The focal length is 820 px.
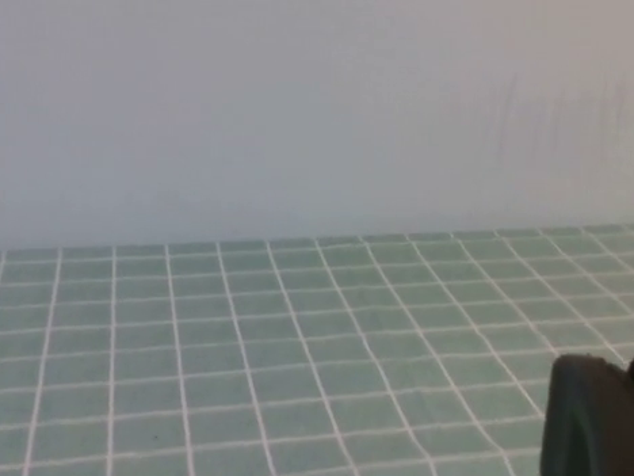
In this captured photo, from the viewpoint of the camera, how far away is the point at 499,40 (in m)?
0.766

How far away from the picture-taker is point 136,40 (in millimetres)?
699

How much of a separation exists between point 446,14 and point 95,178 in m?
0.351

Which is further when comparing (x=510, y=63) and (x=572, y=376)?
(x=510, y=63)

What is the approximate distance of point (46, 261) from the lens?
76.6 centimetres

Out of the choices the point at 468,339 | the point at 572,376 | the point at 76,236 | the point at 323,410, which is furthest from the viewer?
the point at 76,236

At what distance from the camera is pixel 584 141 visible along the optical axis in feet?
2.734

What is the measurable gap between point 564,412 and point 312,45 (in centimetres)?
65.7

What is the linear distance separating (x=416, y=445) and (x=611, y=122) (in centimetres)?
45.1

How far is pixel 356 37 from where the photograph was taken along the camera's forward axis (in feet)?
2.416

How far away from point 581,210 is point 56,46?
0.545 m

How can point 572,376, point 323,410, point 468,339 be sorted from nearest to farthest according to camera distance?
point 572,376, point 323,410, point 468,339

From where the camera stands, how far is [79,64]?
69.9 centimetres

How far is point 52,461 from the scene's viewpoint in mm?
507

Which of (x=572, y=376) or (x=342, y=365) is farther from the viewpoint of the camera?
(x=342, y=365)

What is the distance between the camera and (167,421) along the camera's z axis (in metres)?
0.548

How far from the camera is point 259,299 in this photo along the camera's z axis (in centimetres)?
71.3

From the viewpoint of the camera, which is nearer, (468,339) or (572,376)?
(572,376)

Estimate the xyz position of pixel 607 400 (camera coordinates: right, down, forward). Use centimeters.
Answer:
(3.4, 1.9, 9.7)

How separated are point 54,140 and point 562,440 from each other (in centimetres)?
68.1

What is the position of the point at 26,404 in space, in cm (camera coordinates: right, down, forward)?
(-19.9, 11.4, 56.0)

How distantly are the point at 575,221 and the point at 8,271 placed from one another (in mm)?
570

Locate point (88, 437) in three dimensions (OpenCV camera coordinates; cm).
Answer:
(-14.8, 12.9, 52.9)
